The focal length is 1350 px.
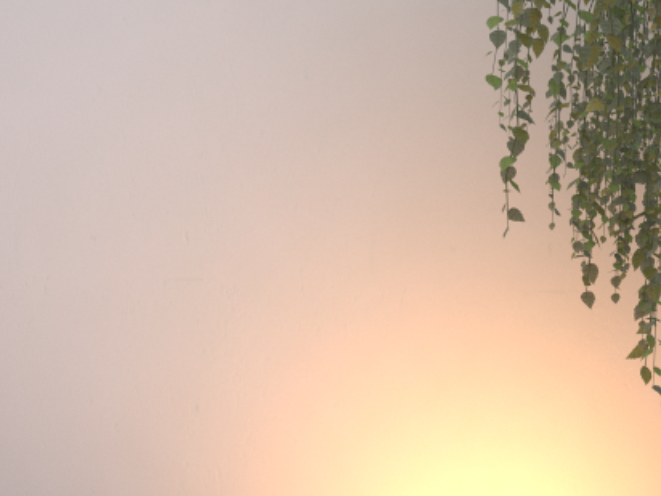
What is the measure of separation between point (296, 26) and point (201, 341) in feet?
2.30

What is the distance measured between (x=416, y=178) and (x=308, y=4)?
0.44m

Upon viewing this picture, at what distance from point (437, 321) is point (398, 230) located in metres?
0.21

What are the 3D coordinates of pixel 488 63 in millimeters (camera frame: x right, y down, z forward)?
(327, -387, 2903)

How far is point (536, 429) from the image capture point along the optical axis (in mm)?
2848

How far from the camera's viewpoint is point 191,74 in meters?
3.05

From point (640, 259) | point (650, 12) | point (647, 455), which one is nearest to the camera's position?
point (650, 12)

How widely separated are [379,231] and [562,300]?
42 centimetres

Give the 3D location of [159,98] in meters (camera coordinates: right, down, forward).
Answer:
(-0.37, -0.31, 3.06)

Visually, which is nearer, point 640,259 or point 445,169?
point 640,259

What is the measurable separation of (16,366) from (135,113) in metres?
0.61

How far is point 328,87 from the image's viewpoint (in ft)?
9.78

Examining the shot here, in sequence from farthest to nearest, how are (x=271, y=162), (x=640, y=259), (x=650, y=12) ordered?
1. (x=271, y=162)
2. (x=640, y=259)
3. (x=650, y=12)

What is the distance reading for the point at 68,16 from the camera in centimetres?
312

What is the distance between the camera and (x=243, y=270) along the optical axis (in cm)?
301

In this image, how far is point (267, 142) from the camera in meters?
3.01

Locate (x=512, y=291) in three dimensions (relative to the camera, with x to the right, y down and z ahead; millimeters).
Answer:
(387, 91, 2873)

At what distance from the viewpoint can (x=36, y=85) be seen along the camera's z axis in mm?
3126

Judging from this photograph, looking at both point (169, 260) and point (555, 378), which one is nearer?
point (555, 378)

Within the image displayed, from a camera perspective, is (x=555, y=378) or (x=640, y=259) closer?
(x=640, y=259)

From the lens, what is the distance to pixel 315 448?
2.96 meters

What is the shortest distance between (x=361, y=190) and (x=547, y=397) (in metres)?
0.60

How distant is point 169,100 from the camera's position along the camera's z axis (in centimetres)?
306
